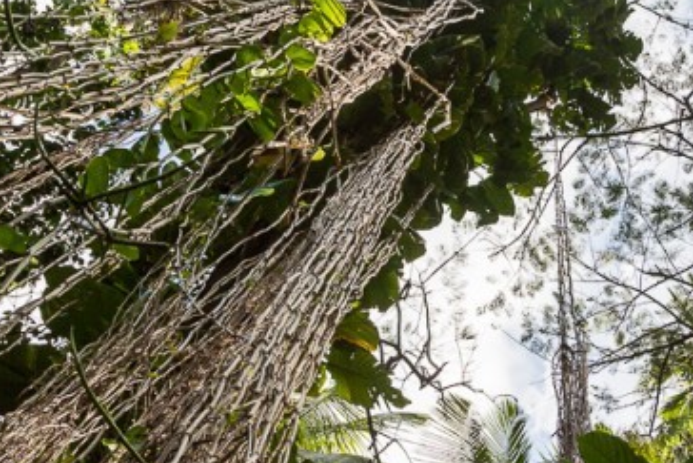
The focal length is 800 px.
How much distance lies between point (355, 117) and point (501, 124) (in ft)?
2.54

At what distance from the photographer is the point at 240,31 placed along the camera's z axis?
2058 mm

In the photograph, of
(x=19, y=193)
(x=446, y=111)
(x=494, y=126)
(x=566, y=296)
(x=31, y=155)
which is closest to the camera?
(x=19, y=193)

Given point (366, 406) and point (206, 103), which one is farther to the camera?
point (366, 406)

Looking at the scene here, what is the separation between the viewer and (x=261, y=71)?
2053 millimetres

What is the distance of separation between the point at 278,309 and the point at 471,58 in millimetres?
1660

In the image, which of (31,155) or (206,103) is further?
(31,155)

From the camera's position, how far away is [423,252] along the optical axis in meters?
3.16

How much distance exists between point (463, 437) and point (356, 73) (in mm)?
4773

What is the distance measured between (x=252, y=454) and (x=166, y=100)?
85 centimetres

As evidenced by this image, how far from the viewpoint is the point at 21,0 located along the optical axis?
238cm

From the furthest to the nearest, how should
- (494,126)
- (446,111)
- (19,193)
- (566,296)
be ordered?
1. (566,296)
2. (494,126)
3. (446,111)
4. (19,193)

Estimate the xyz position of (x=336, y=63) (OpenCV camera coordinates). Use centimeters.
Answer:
(-3, -54, 253)

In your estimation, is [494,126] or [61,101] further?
[494,126]

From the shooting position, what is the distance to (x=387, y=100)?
110 inches

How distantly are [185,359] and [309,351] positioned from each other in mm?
265

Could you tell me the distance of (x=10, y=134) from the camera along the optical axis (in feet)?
4.91

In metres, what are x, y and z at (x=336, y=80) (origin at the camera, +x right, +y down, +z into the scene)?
(-0.03, -0.47, 2.46)

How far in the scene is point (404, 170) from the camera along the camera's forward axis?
2524mm

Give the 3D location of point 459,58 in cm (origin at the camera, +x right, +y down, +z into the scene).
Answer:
(44, -68, 308)

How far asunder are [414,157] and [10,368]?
55.8 inches

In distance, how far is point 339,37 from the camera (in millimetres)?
2437

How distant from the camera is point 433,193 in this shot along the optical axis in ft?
10.3
